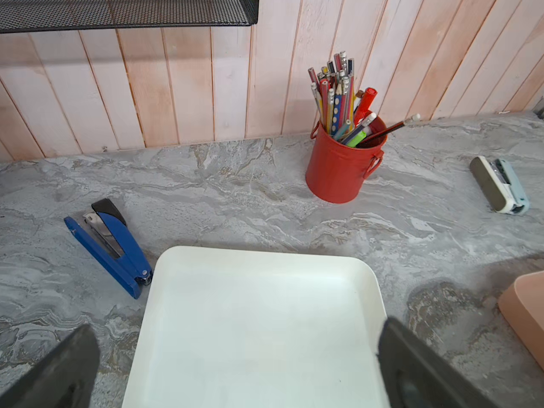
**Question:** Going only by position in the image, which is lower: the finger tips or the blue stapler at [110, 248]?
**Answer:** The finger tips

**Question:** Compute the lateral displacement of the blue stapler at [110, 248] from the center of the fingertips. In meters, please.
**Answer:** Left by 0.169 meters

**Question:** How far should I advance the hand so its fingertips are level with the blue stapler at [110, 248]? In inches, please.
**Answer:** Around 9.2 inches

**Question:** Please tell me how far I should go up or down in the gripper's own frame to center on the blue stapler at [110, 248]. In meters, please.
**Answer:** Down by 0.171 meters

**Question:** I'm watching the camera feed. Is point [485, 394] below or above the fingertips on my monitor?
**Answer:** Below

